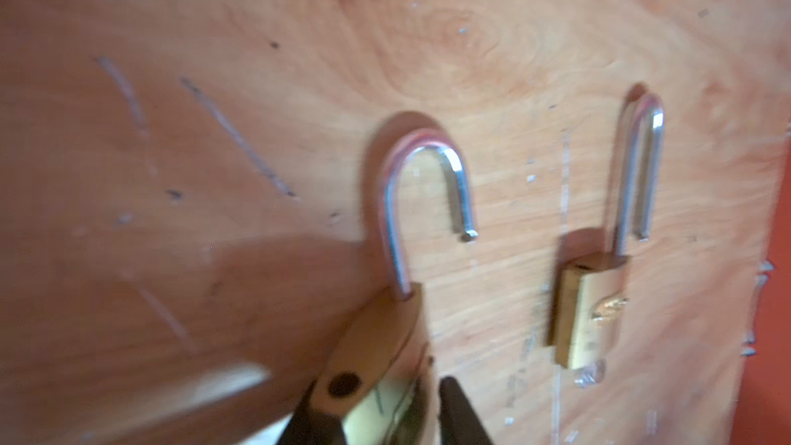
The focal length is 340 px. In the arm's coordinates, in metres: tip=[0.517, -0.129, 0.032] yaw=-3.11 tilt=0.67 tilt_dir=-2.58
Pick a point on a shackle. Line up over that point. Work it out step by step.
Shackle: pixel (422, 138)
Where the gripper would land: (378, 398)
Error right in the image ≈ 0.023 m
Error up in the image ≈ 0.066 m
Image right, in the arm's axes = (cos(yaw), sin(yaw)) = (cos(-3.11), sin(-3.11)) = (-1.000, -0.032)
Image up, in the arm's axes = (-sin(yaw), cos(yaw)) = (0.032, -1.000)
Move = error right × image right + error up × image up = 0.023 × (-1.000, -0.032) + 0.066 × (0.032, -1.000) = (-0.021, -0.067) m
New position = tip + move = (0.517, -0.129) + (-0.021, -0.067) = (0.496, -0.196) m
Length of the move = √((-0.021)² + (-0.067)²) = 0.070 m
Lined up before the move (within 0.02 m)? 0.070 ≥ 0.02, so no
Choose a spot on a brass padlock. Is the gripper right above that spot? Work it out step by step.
Brass padlock: pixel (374, 395)
Where the gripper would land: (378, 398)
Error right in the image ≈ -0.012 m
Error up in the image ≈ 0.015 m
Image right, in the arm's axes = (cos(yaw), sin(yaw)) = (cos(-3.11), sin(-3.11)) = (-1.000, -0.032)
Image up, in the arm's axes = (-sin(yaw), cos(yaw)) = (0.032, -1.000)
Move = error right × image right + error up × image up = -0.012 × (-1.000, -0.032) + 0.015 × (0.032, -1.000) = (0.012, -0.015) m
New position = tip + move = (0.517, -0.129) + (0.012, -0.015) = (0.529, -0.144) m
Length of the move = √(0.012² + (-0.015)²) = 0.019 m
Lined up (within 0.02 m)? 0.019 < 0.02, so yes
